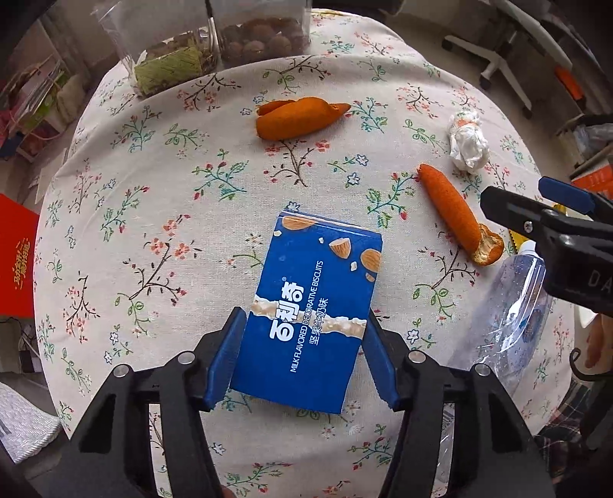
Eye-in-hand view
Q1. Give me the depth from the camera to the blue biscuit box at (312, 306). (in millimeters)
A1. approx. 105 millimetres

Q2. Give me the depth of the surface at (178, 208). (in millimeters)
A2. approx. 139 millimetres

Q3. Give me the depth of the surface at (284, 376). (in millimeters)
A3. approx. 98 millimetres

